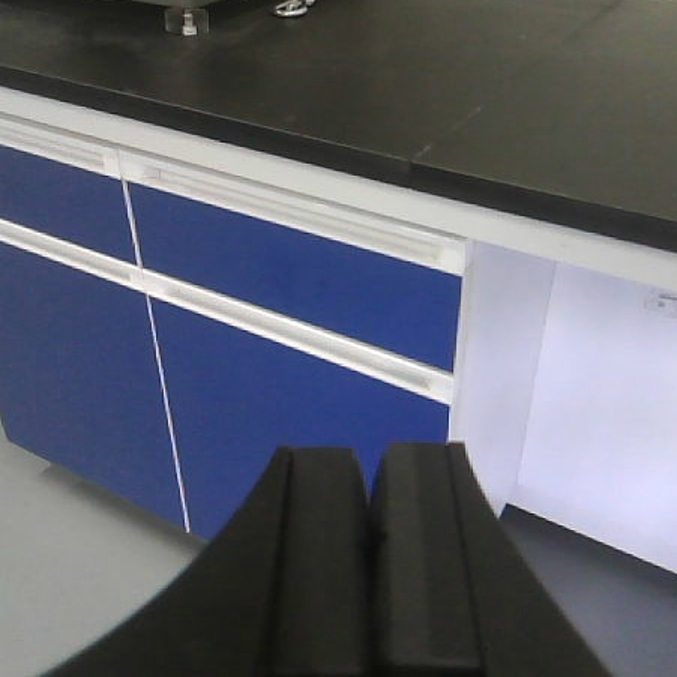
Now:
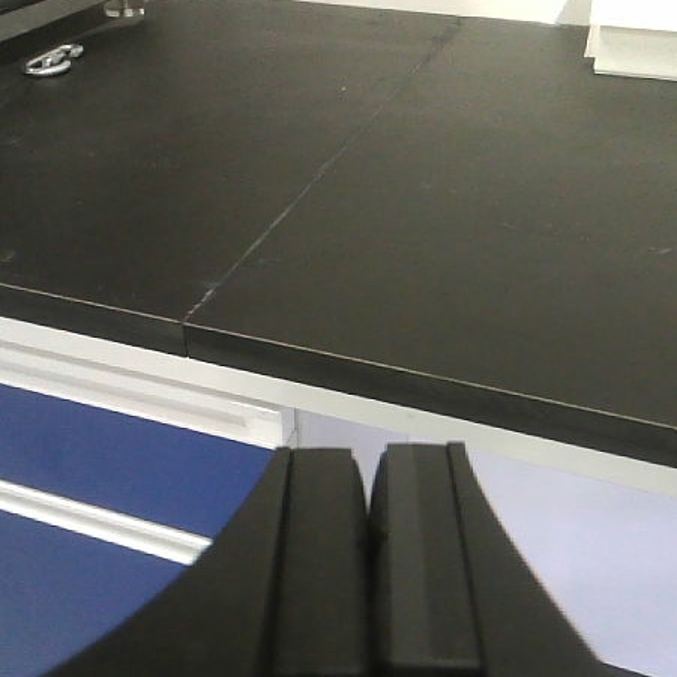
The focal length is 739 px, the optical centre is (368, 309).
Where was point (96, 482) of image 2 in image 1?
[315, 303]
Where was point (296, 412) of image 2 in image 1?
[477, 244]
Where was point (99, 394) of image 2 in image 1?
[333, 227]
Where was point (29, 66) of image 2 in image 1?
[277, 9]
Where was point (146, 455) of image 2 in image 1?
[358, 279]
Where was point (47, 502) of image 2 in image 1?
[272, 320]
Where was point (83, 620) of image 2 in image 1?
[278, 427]
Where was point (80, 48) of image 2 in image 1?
out of view
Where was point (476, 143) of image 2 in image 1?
[633, 76]
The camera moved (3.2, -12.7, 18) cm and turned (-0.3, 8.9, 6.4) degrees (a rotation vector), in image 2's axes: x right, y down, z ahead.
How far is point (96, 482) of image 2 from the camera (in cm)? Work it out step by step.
In image 1: (315, 303)
Lens distortion: small
Without the rotation = (315, 303) rotated by (0.3, -8.9, -6.4) degrees = (197, 312)
Shift in y = 312 - 482 = -170 px
Pixels from centre = 312 - 309 = 3 px
Depth = (focal length * move down - pixels from centre * move ahead) / shift = (739 * (-12.7) - 3 * 18) / (-170) = (-9385.3 - 54) / (-170) = -9439.3 / (-170) = 55.5 cm
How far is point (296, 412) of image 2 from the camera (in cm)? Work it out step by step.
In image 1: (477, 244)
Lens distortion: small
Without the rotation = (477, 244) rotated by (0.3, -8.9, -6.4) degrees = (354, 236)
Shift in y = 236 - 412 = -176 px
Pixels from centre = 236 - 309 = -73 px
Depth = (focal length * move down - pixels from centre * move ahead) / shift = (739 * (-12.7) - (-73) * 18) / (-176) = (-9385.3 - (-1314)) / (-176) = -8071.3 / (-176) = 45.9 cm
